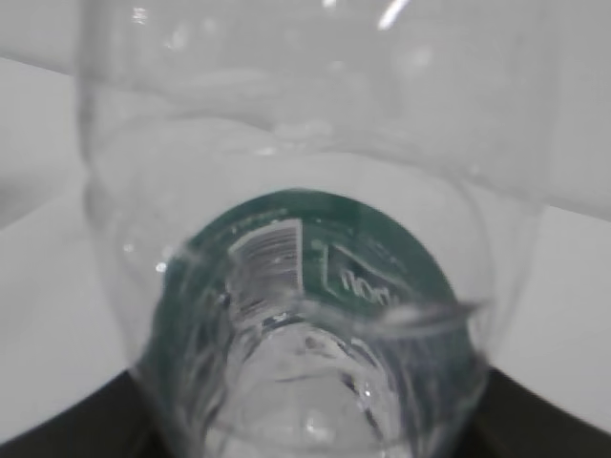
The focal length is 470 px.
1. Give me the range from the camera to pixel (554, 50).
Approximately 0.368 metres.
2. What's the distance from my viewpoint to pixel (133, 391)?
Approximately 0.076 metres.
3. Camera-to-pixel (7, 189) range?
Approximately 0.416 metres.
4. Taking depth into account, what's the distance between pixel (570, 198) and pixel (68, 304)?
Approximately 0.420 metres.
